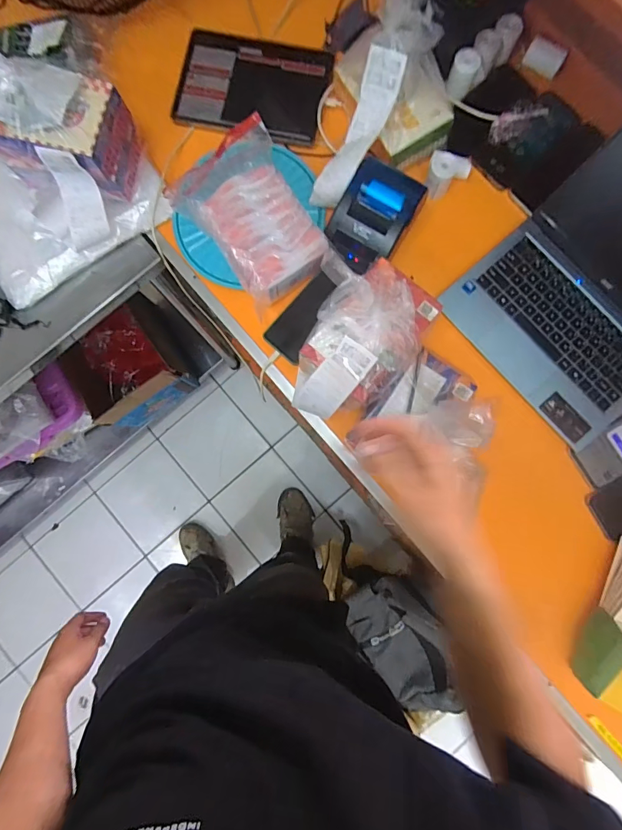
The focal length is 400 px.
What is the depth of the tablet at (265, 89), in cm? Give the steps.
Edges: (180, 71), (320, 101)
Actual size ≈ 24.0 cm
Size in the image = √((320 - 180)² + (101 - 71)²) = 143 px
Distance = focal length × actual size / size in the image = 400 × 24.0 / 143 = 67.1 cm
